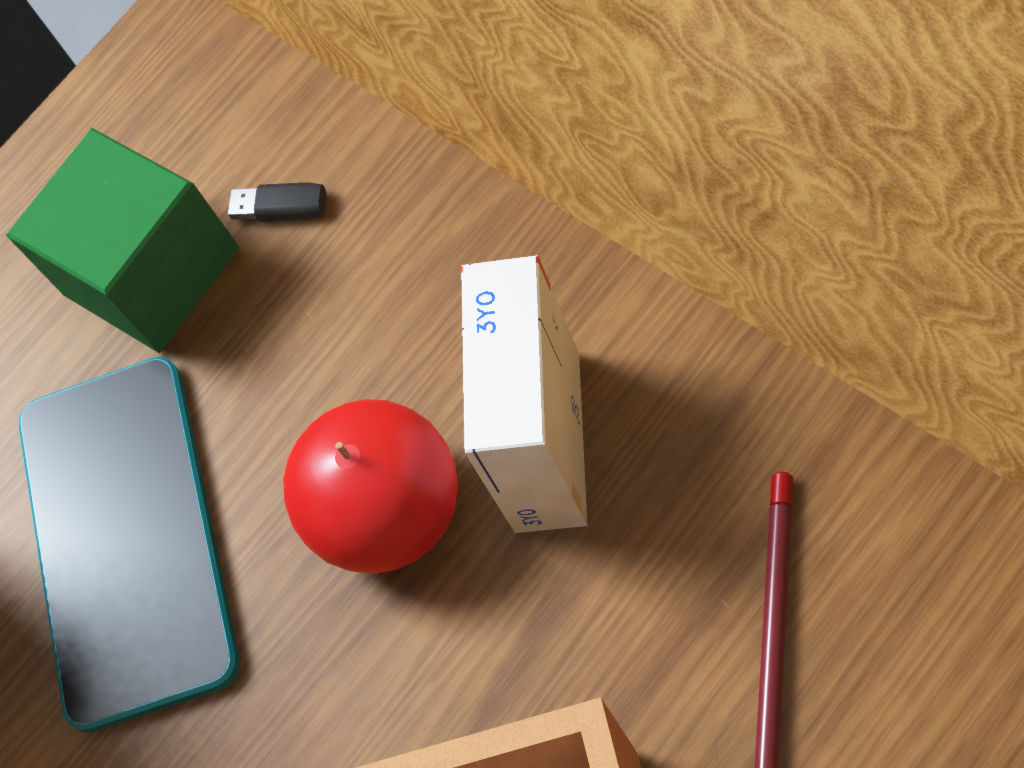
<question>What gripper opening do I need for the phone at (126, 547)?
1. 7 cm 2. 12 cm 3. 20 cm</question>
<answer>1</answer>
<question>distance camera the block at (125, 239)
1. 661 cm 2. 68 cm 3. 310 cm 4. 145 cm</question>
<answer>2</answer>
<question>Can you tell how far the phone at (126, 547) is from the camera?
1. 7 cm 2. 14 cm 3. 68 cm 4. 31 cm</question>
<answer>3</answer>
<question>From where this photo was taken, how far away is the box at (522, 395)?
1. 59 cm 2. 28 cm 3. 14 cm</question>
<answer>1</answer>
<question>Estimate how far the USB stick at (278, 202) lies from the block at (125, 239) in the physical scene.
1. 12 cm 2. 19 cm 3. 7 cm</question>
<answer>3</answer>
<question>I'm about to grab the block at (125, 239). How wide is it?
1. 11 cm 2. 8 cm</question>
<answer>2</answer>
